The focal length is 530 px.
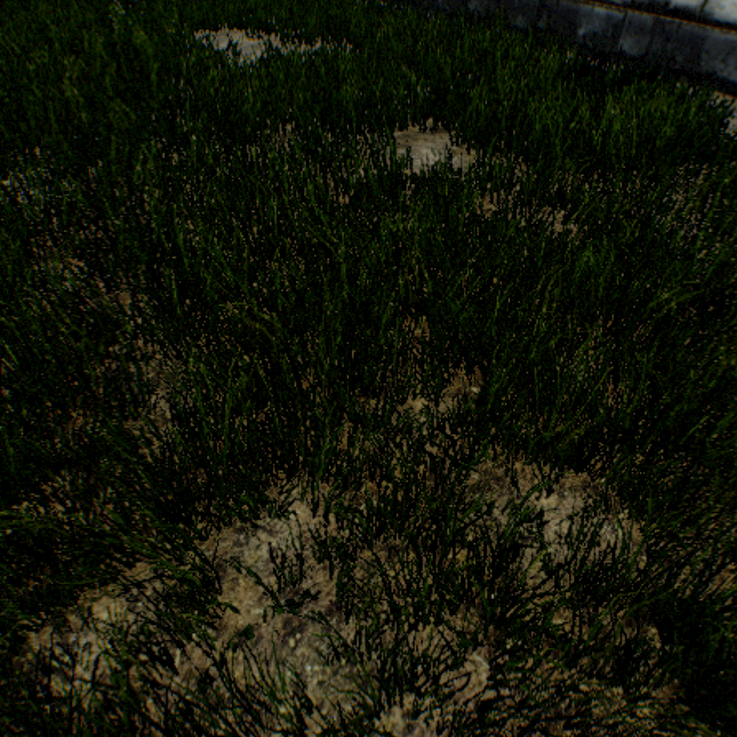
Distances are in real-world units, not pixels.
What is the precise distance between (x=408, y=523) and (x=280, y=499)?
75 centimetres

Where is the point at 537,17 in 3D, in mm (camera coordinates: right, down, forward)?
(3350, -6859, 10347)

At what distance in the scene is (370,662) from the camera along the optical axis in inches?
89.4

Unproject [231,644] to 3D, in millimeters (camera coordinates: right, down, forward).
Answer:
(-517, 1060, 2032)

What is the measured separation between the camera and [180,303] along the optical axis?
12.2 ft

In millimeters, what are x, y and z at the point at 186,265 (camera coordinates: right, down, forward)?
(-1310, -742, 4050)

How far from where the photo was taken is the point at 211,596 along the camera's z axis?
2351 mm

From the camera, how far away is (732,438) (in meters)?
2.76

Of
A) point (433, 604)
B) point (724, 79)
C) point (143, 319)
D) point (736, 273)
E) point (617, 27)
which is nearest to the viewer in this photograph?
point (433, 604)

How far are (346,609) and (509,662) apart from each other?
733 millimetres

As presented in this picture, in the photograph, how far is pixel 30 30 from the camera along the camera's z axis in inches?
342

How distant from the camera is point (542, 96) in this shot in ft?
22.2

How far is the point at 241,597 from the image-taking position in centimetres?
251

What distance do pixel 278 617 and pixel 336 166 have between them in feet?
14.7

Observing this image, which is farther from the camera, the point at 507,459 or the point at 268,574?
the point at 507,459

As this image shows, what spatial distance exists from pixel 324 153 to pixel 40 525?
14.9ft

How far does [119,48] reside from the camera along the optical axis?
7867mm

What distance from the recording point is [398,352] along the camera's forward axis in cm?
336

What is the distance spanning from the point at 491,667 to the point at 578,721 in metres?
0.40

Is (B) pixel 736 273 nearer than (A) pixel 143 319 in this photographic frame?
No

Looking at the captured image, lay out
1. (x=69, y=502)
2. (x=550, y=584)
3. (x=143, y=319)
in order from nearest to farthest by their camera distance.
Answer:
(x=550, y=584) < (x=69, y=502) < (x=143, y=319)

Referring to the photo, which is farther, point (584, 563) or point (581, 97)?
point (581, 97)

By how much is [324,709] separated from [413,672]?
0.40 metres
